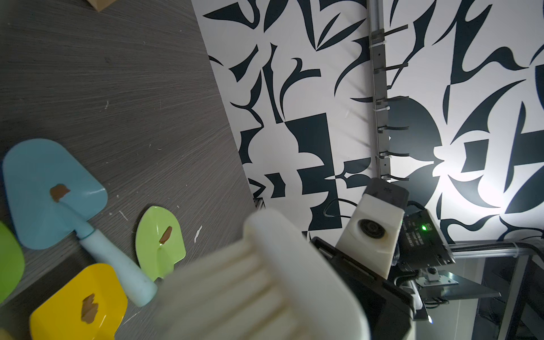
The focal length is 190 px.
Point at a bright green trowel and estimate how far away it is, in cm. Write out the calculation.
Position in the image: (159, 240)
Edges: (135, 247), (181, 236)
Apparent span = √((181 − 135)² + (247 − 236)²) = 47 px
True span ≈ 7.1 cm
Distance = focal length × true span ÷ apparent span = 190 × 7.1 ÷ 47 = 28.7 cm
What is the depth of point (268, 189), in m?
0.721
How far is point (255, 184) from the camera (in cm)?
71.9
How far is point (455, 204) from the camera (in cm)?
64.2
